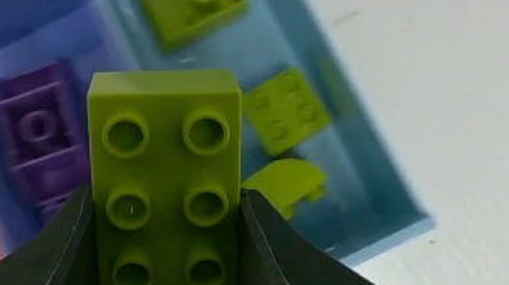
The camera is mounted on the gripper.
Operator: Would an on-camera flash light the lime brick near 284,111 less strongly than the green brick near 164,128?
A) no
B) yes
Robot: B) yes
Operator: The green brick near 164,128 never gets reached by a sideways scan starting at the image centre if the scan goes which way, right or left?
A) right
B) left
Robot: A) right
Operator: Suppose this picture is shown in a mirrored, selfie-style preview. Does the lime brick near 284,111 appear on the left or right side of the green brick near 164,128?
A) left
B) right
Robot: A) left
Operator: Would it be wrong to say the gripper is to the left of the lime brick near 284,111 in the wrist camera image?
A) no
B) yes
Robot: A) no
